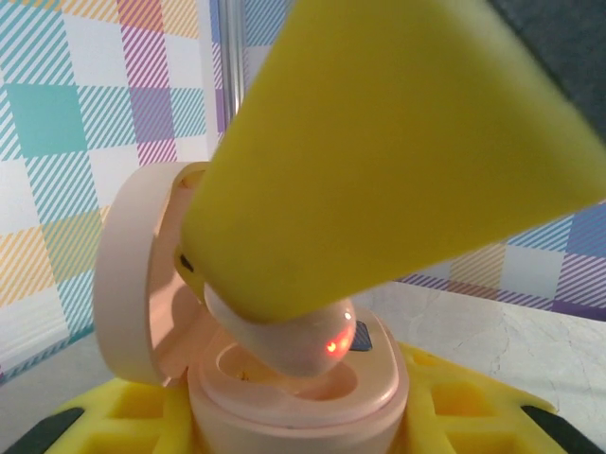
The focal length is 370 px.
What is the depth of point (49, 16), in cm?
46.7
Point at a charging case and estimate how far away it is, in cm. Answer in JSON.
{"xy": [161, 338], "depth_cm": 6.8}
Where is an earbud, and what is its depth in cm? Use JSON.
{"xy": [306, 345], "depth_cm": 5.5}
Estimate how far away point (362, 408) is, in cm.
5.4
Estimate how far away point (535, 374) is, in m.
0.452
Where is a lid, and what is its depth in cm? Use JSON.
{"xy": [135, 349], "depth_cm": 5.5}
